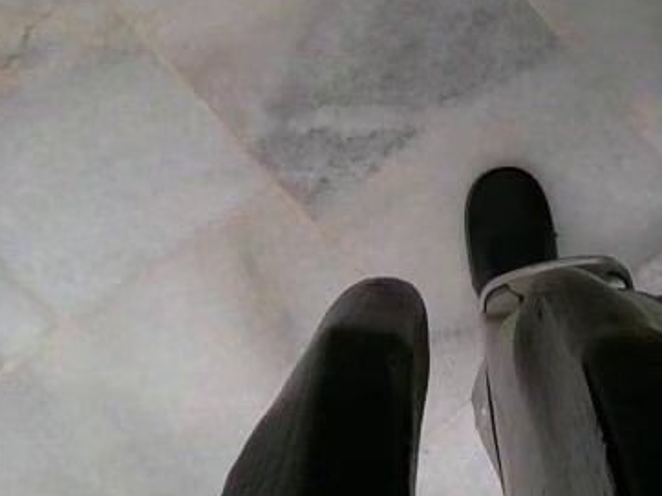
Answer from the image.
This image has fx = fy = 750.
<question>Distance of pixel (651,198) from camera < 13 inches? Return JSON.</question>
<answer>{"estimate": false}</answer>
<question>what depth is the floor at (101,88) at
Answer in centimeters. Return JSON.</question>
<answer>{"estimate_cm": 67.1}</answer>
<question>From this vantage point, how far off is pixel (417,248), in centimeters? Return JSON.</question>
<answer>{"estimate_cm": 64.0}</answer>
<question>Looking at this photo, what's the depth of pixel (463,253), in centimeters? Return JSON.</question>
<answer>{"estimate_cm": 63.4}</answer>
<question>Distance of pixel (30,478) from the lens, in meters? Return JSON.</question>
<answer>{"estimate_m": 0.734}</answer>
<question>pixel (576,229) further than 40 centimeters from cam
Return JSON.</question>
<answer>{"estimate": true}</answer>
